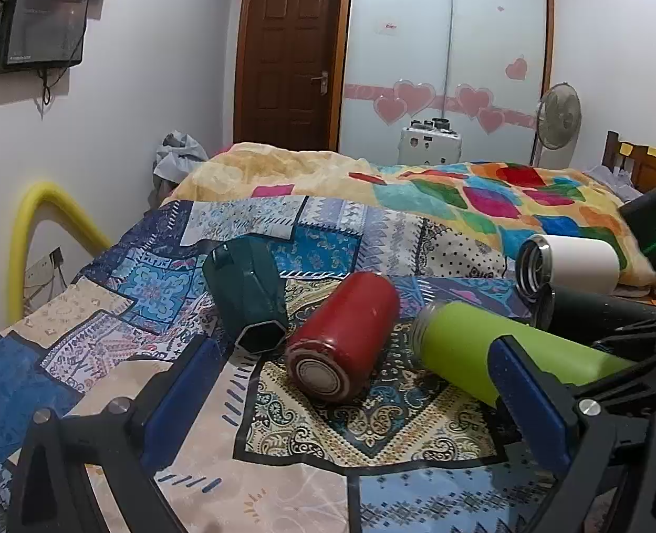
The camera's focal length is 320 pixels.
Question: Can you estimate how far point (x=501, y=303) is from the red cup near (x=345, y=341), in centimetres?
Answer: about 23.4 cm

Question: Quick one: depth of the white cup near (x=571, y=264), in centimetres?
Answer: about 29.0 cm

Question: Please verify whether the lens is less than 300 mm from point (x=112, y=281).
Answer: no

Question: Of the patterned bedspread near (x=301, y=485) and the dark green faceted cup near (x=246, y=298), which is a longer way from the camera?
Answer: the dark green faceted cup

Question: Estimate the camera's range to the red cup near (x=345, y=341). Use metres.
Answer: about 0.206 m

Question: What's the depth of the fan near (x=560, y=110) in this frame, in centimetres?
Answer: about 133.9 cm

